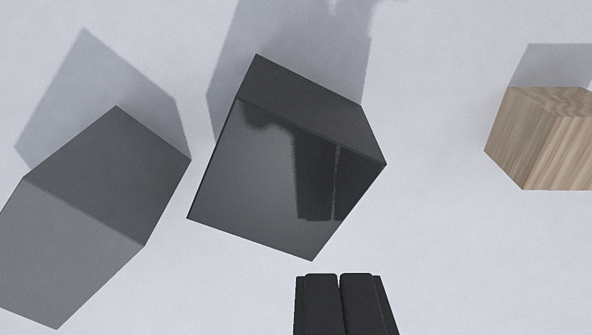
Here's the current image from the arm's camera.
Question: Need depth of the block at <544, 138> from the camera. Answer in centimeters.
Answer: Roughly 11 cm.

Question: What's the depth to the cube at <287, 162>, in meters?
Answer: Roughly 0.10 m.

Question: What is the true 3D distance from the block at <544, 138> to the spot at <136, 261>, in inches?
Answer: Roughly 8 in.

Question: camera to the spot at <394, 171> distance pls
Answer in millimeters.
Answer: Roughly 156 mm.

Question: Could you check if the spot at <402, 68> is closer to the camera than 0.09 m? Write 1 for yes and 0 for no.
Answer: 0

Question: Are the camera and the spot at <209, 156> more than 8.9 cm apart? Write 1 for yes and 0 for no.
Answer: 1

